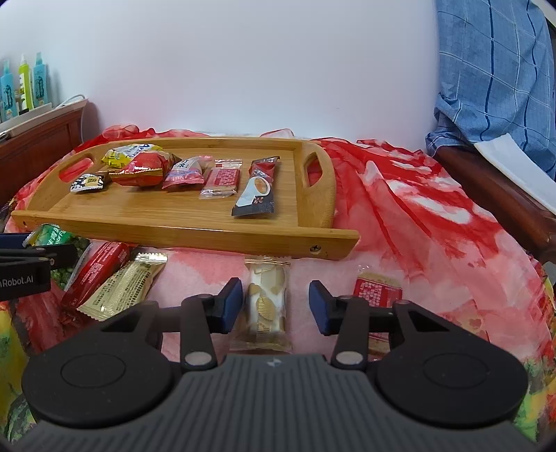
Along the viewing direction, how far away is pixel column 323, row 208?
212 mm.
Is pixel column 303, row 206 set back farther from the camera than pixel column 371, row 281?
Yep.
Which one is closer to the lens, pixel column 124, row 109 or pixel column 173, row 271, in this image?
Pixel column 173, row 271.
How far is pixel column 124, row 109 from pixel column 371, row 281?
737 mm.
For this image, determine the depth of pixel column 480, row 194.
367 mm.
What depth would a depth sensor at the camera report for pixel column 92, row 148?
335 mm.
I'd like to know the distance between pixel column 480, row 194 and pixel column 323, row 208.
376 mm.
